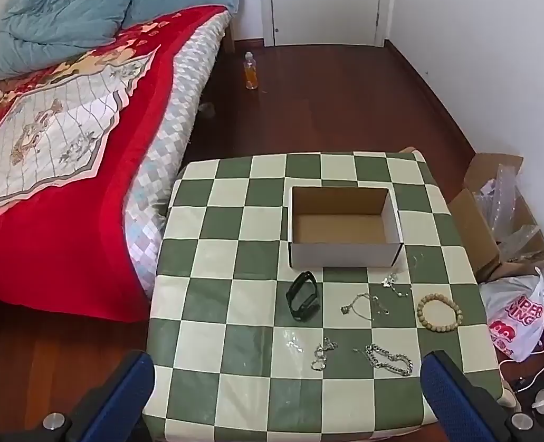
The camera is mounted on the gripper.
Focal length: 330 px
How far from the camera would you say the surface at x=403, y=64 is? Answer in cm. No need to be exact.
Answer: 194
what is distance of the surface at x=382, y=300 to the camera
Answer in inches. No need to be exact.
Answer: 19
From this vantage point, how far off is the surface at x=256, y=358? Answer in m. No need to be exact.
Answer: 0.44
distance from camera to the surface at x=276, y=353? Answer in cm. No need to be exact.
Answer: 44
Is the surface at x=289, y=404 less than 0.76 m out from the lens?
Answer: Yes.
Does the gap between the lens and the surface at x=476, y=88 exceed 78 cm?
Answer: Yes.
